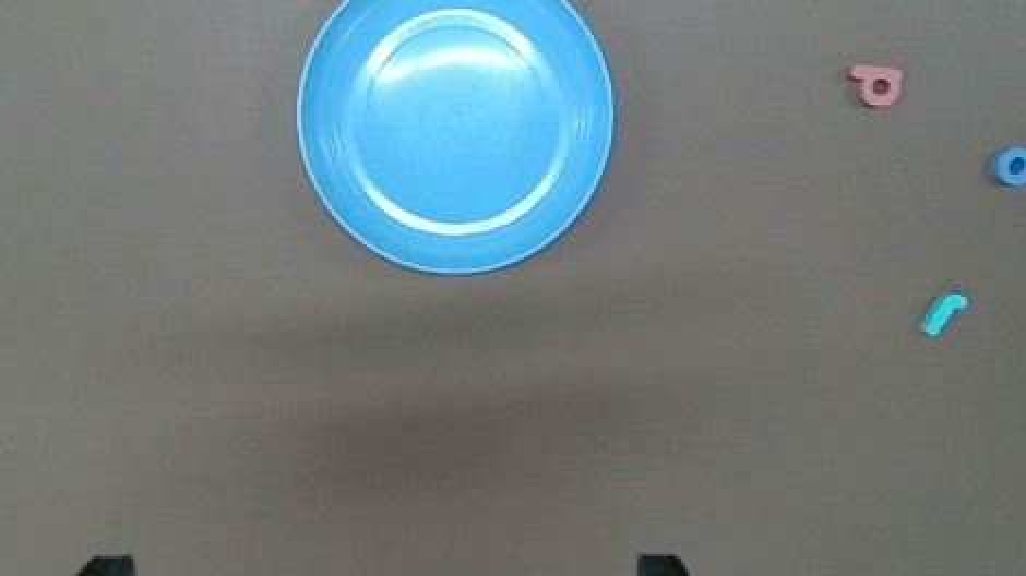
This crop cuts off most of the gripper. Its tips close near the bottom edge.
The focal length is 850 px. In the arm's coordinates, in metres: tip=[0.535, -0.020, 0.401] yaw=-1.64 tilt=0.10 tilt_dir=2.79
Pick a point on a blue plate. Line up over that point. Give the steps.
Blue plate: at (452, 103)
Going straight down, the gripper lands at: (444, 238)
Error right in the picture ≈ 0.007 m
Error up in the picture ≈ 0.086 m
Picture right, in the arm's axes = (cos(yaw), sin(yaw)) = (cos(-1.64), sin(-1.64)) = (-0.069, -0.998)
Picture up, in the arm's axes = (-sin(yaw), cos(yaw)) = (0.998, -0.069)
Move = error right × picture right + error up × picture up = 0.007 × (-0.069, -0.998) + 0.086 × (0.998, -0.069) = (0.085, -0.013) m
Target = tip + move = (0.535, -0.020) + (0.085, -0.013) = (0.620, -0.033) m
Length of the move = √(0.085² + (-0.013)²) = 0.086 m
Lined up before the move (within 0.02 m)? 0.086 ≥ 0.02, so no
